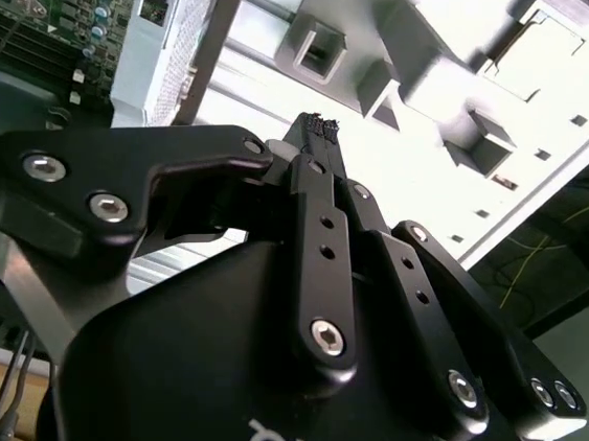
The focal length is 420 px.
### Which sits further from the lens, the point at x=497, y=122 or the point at x=204, y=140? Reply in plain English.
The point at x=497, y=122, by depth.

### Estimate depth: the point at x=369, y=352. Reply in plain English.
That's 8.3 cm.

### Give me the depth of the point at x=534, y=297. Reply in plain English.
Roughly 172.3 cm.

### What depth would a depth sensor at the camera report for the point at x=439, y=6? Reply in plain English.
Maybe 30.8 cm.

### How far does the camera sit from the point at x=353, y=19? Reply in plain English.
Estimated at 31.6 cm.

### How far apart, point to point, are the point at x=534, y=297 and the point at x=353, y=19? Reply in plain English.
Straight line: 175.3 cm.

### What's the camera depth reading for the point at x=531, y=287? Reply in plain English.
Approximately 168.9 cm.

